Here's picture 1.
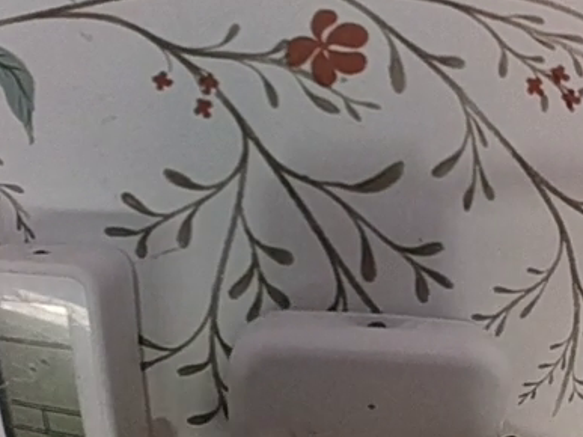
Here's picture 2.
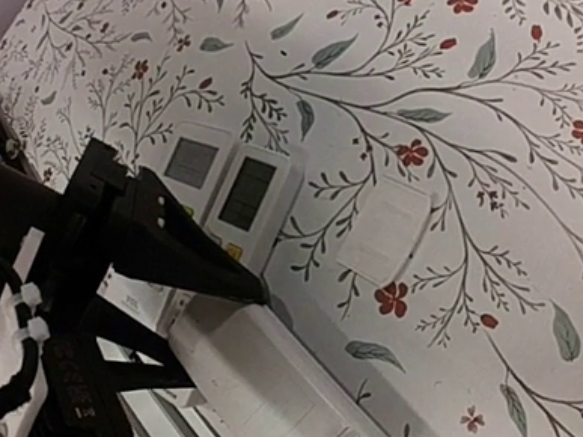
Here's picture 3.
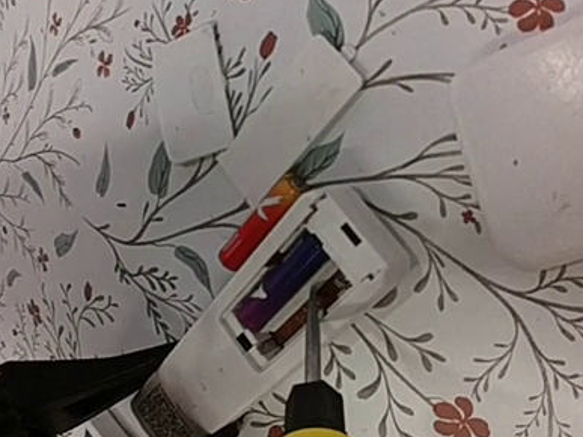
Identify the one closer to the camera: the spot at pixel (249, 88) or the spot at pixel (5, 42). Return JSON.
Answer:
{"value": "spot at pixel (249, 88)"}
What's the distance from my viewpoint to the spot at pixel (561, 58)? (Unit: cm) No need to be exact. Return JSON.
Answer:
{"value_cm": 10}
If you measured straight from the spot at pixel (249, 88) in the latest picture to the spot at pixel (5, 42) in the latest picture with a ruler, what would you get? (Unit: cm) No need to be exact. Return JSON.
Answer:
{"value_cm": 23}
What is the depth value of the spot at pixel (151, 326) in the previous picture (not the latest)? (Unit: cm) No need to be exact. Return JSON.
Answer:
{"value_cm": 29}
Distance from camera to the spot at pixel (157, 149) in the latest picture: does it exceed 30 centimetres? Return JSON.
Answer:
{"value": false}
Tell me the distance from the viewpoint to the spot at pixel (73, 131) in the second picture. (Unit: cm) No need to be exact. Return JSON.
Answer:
{"value_cm": 42}
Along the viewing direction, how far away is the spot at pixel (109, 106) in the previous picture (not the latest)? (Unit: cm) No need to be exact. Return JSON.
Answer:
{"value_cm": 40}
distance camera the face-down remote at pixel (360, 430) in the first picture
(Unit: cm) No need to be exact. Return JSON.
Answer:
{"value_cm": 9}
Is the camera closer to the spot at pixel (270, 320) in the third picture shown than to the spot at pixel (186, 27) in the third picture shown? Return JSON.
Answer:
{"value": true}
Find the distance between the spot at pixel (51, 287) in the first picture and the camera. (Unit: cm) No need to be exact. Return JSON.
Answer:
{"value_cm": 9}
